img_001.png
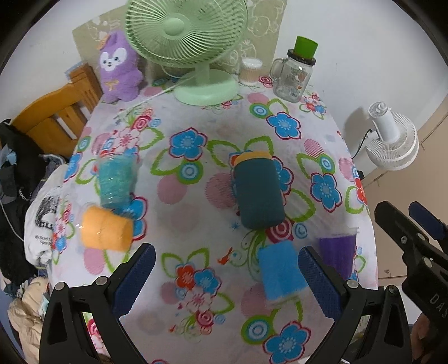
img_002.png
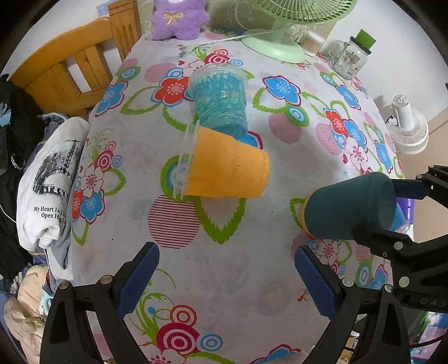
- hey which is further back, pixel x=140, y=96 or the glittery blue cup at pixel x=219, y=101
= pixel x=140, y=96
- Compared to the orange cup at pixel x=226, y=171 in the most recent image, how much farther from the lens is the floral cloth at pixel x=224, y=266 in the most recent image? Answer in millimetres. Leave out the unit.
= 35
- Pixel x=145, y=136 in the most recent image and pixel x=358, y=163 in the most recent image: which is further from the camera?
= pixel x=358, y=163 in the most recent image
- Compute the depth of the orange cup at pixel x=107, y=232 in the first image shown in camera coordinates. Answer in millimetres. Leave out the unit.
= 197
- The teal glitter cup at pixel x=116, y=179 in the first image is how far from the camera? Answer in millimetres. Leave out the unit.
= 229
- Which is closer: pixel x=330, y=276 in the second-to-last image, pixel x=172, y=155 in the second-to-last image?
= pixel x=330, y=276 in the second-to-last image
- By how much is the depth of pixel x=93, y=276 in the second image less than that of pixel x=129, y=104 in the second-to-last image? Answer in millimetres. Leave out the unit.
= 226
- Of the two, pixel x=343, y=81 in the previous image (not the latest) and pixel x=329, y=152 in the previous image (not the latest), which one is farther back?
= pixel x=343, y=81 in the previous image (not the latest)
